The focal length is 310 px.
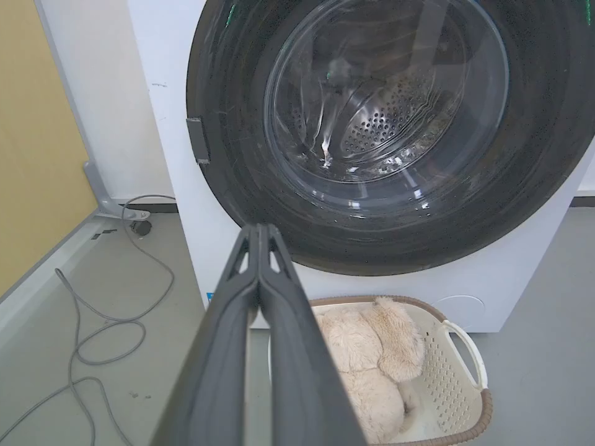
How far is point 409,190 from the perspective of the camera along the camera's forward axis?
0.495 m

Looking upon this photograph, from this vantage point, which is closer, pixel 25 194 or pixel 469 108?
pixel 469 108

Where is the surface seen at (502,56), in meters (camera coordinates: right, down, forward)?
(0.246, -0.200, 0.374)

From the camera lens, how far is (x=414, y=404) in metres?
0.529

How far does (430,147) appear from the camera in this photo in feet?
1.590

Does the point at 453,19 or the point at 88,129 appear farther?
the point at 88,129

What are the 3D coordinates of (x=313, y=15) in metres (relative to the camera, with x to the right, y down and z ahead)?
(0.018, -0.241, 0.345)

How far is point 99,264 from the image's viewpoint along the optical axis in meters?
0.903

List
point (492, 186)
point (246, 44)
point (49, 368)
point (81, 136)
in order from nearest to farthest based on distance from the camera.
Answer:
1. point (246, 44)
2. point (492, 186)
3. point (49, 368)
4. point (81, 136)

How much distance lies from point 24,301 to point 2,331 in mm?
89

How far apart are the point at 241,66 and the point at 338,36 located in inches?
5.04

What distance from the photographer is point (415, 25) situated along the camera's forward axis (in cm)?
36.8

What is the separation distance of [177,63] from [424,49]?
1.029 feet

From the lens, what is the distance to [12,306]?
71.5cm

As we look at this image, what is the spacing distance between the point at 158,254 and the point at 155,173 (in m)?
0.313

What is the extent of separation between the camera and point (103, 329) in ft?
2.302

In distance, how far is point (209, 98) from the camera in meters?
0.362

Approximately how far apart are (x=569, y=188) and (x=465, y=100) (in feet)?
0.667

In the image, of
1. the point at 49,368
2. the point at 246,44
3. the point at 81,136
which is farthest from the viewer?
the point at 81,136

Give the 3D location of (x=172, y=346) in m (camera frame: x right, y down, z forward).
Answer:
(-0.284, 0.282, 0.668)

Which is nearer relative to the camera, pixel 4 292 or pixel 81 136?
pixel 4 292

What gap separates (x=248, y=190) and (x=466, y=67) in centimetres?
32.8

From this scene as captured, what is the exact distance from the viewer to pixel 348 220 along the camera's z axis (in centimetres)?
49.3
